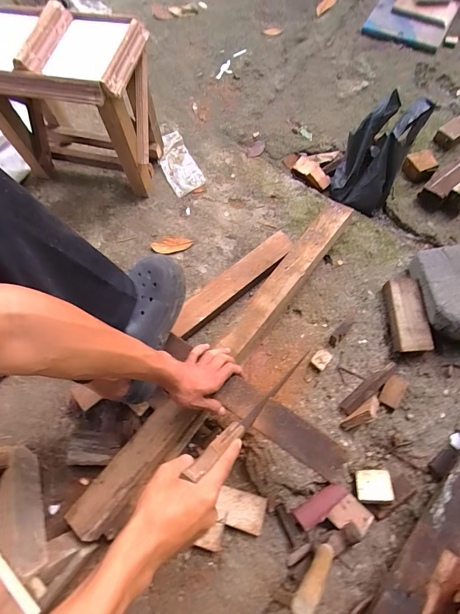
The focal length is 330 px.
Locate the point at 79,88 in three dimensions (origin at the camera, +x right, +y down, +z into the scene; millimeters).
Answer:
(-271, -392, 591)

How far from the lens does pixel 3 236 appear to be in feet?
1.035

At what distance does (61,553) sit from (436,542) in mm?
585

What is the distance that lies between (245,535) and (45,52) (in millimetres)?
982

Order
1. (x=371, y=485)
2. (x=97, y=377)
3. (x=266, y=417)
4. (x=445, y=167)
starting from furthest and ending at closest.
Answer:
(x=445, y=167) → (x=371, y=485) → (x=266, y=417) → (x=97, y=377)

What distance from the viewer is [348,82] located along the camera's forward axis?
3.383 feet

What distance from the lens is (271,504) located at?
591mm

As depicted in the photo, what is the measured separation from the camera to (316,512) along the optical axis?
57.9 cm

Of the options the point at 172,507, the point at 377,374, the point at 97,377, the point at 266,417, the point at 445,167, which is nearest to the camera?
the point at 172,507

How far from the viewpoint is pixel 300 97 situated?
1019 mm

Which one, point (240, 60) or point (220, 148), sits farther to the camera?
point (240, 60)

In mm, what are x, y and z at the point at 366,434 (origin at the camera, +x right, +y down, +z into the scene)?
(272, 254, 655)

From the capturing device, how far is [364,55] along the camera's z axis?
1.072 metres

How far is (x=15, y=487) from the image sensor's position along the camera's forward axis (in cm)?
54.3

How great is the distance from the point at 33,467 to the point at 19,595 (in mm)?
289

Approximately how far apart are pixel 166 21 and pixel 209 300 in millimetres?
1260

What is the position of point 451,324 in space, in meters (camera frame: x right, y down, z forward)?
(0.424, 0.034, 0.630)

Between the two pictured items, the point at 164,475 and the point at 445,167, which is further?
the point at 445,167

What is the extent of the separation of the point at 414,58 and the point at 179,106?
0.765 m

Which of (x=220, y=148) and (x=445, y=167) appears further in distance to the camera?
(x=220, y=148)

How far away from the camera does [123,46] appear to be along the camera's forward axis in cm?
63.9

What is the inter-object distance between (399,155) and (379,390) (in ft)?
1.744

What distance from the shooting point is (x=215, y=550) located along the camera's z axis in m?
0.574
